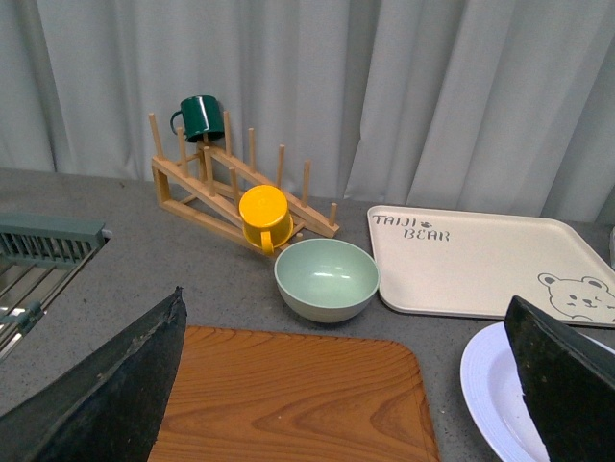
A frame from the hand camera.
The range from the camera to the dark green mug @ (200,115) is 69 centimeters.
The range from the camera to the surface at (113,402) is 7 centimeters.
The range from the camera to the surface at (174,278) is 55 centimeters.
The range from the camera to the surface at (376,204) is 78 centimeters.
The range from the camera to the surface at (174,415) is 37 centimeters.
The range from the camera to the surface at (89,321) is 47 centimeters.
